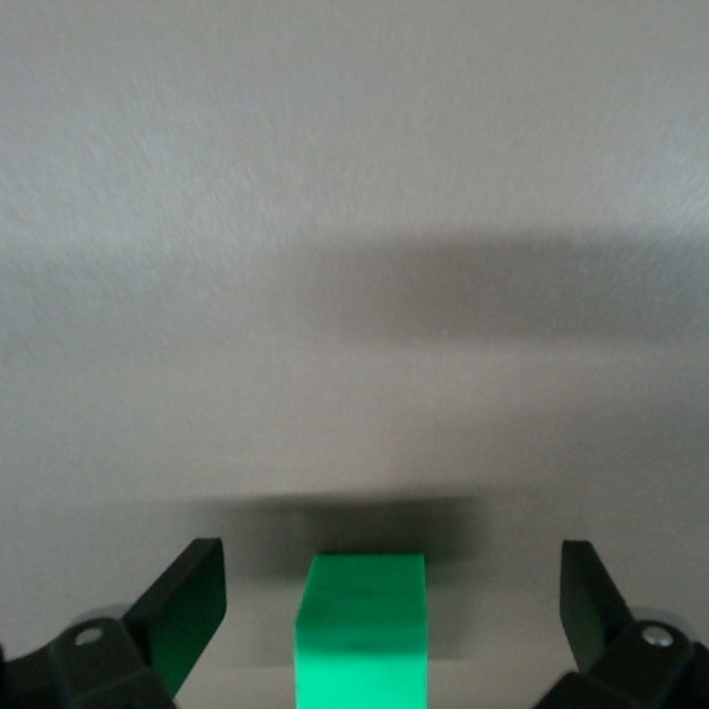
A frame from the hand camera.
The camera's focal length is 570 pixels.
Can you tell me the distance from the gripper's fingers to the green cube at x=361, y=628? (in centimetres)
2.4

